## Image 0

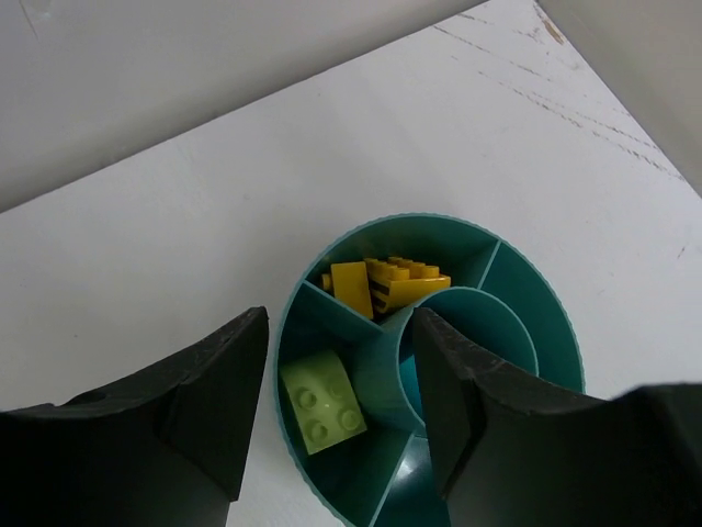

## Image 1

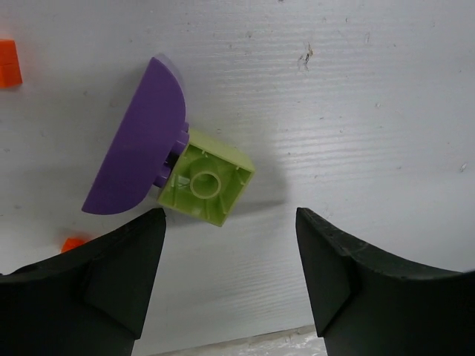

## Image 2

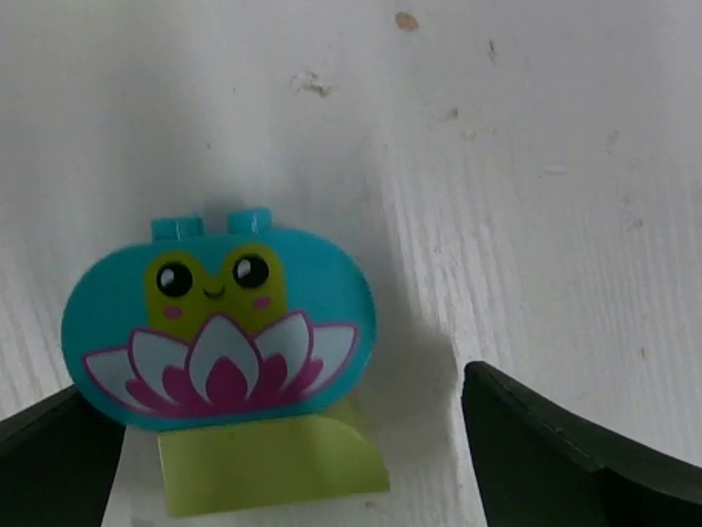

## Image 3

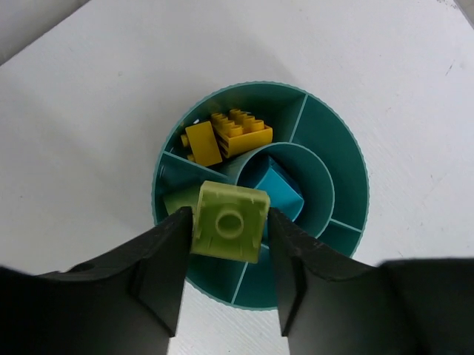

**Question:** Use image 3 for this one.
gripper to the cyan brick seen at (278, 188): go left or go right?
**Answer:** Right.

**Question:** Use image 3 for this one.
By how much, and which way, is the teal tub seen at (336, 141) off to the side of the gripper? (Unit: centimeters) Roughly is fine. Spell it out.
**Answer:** Right eight centimetres.

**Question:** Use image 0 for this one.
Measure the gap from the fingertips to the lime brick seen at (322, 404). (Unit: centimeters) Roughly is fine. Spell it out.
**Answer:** Eight centimetres.

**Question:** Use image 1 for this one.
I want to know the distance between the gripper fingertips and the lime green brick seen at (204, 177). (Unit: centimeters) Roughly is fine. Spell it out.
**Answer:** Three centimetres.

